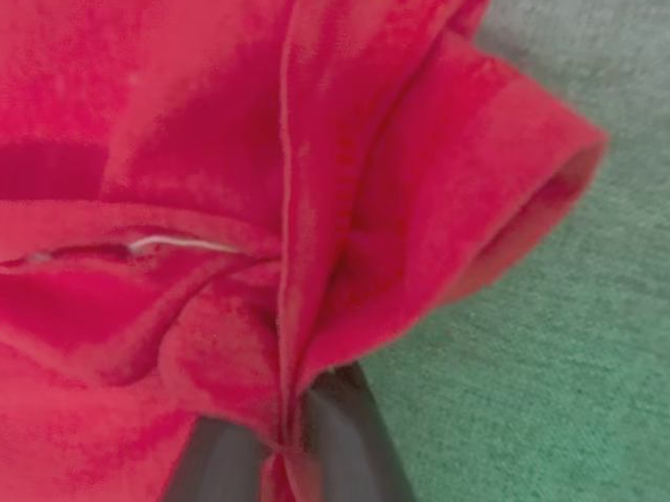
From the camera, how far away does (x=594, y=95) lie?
78 millimetres

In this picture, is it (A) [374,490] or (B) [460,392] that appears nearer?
(A) [374,490]

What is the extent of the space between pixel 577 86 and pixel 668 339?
0.137ft

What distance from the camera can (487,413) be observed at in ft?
0.31

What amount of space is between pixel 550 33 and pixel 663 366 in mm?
55

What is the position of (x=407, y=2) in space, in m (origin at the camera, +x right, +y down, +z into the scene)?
(0.010, -0.035, 0.072)

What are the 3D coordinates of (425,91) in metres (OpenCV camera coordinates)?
(0.013, -0.024, 0.076)

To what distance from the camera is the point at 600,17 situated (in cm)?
7.6

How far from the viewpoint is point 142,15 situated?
0.08 m

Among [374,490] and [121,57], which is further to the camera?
[121,57]

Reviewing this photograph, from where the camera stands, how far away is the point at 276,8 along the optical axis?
76 millimetres

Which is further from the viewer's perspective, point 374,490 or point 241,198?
point 241,198

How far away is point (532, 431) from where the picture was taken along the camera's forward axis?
93 millimetres

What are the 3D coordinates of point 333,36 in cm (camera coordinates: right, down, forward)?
(0.0, -3.1, 7.4)

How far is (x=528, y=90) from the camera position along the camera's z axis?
0.237 feet

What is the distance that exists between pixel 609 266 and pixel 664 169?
16 millimetres

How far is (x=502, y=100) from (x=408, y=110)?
13 mm

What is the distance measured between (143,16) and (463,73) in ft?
0.18

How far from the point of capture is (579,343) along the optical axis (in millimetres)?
88

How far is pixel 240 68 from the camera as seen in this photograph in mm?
81
